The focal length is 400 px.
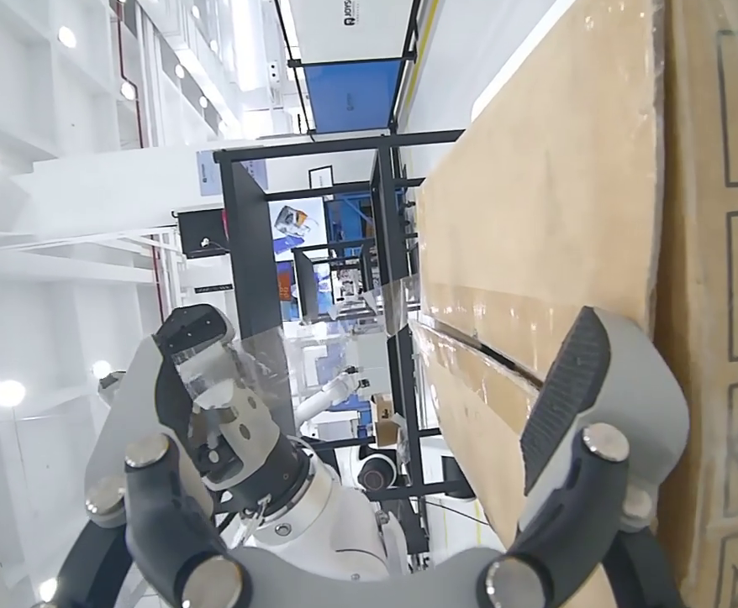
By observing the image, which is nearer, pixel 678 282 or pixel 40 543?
pixel 678 282

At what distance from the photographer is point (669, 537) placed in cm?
9.9

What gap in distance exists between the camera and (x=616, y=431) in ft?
0.23

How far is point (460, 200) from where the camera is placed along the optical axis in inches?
9.24

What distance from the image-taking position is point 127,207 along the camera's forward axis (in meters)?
3.49

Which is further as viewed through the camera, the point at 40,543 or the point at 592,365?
the point at 40,543

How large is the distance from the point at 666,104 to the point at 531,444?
0.08m

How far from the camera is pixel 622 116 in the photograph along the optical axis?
3.62 inches

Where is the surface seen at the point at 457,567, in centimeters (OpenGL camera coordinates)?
(1.3, -4.0, -6.1)

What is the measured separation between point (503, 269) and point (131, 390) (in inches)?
5.28

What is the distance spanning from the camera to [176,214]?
3588mm

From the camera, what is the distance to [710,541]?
93mm

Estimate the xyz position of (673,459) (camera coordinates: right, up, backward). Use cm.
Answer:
(5.7, -3.0, -7.4)

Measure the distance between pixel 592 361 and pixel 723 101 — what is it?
0.208ft

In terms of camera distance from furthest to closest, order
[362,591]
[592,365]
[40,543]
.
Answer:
[40,543]
[592,365]
[362,591]

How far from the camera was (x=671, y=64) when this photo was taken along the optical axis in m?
0.08

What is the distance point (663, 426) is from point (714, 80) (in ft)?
0.24

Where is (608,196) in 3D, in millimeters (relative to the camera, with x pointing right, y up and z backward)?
(60, 26, -100)

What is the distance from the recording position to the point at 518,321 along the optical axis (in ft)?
0.51

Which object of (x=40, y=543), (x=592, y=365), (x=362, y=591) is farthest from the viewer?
(x=40, y=543)

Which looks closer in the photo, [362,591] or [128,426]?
[362,591]

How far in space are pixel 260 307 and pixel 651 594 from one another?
905mm

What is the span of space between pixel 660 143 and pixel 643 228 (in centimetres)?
1.9
